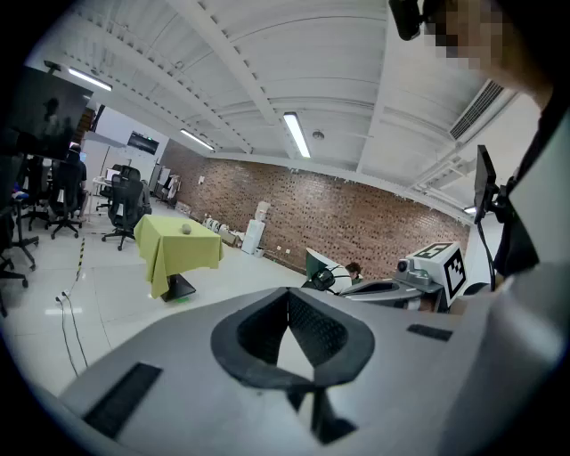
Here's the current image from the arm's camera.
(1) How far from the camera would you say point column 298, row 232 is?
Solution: 323.5cm
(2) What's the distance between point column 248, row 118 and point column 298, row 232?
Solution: 285.3cm
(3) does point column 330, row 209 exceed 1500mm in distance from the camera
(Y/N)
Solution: Y
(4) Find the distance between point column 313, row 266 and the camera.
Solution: 249.6cm
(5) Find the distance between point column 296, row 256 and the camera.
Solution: 320.6cm
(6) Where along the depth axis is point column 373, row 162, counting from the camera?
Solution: 247.5cm
